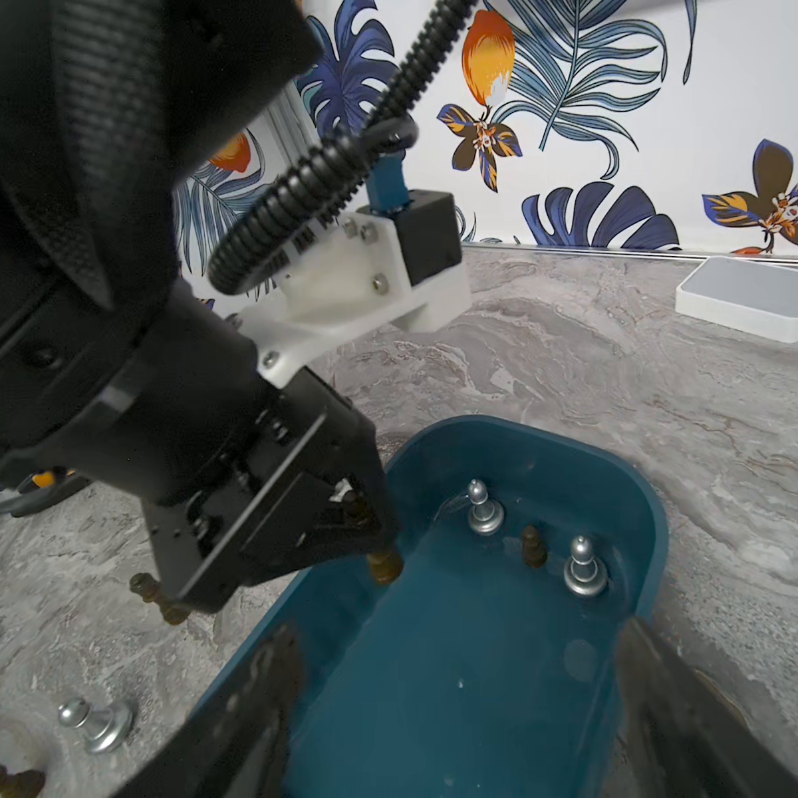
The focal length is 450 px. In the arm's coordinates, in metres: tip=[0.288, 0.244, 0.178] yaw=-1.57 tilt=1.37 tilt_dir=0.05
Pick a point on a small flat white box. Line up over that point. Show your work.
Small flat white box: pixel (753, 296)
Where the gripper would land: below the picture
Offset right in the picture: about 0.222 m
Offset up in the picture: about 0.309 m
Picture right, in the arm's axes = (cos(yaw), sin(yaw)) = (cos(-1.57), sin(-1.57)) = (0.001, -1.000)
Picture up, in the arm's axes = (-sin(yaw), cos(yaw)) = (1.000, 0.001)
Move = offset right * picture right + offset up * picture up = 0.222 * (0.001, -1.000) + 0.309 * (1.000, 0.001) = (0.309, -0.222) m
New position = tip + move = (0.288, 0.244) + (0.309, -0.222) = (0.597, 0.022) m
Length of the move = sqrt(0.309^2 + (-0.222)^2) = 0.380 m
Lined up before moving (within 0.02 m)? 0.380 >= 0.02, so no
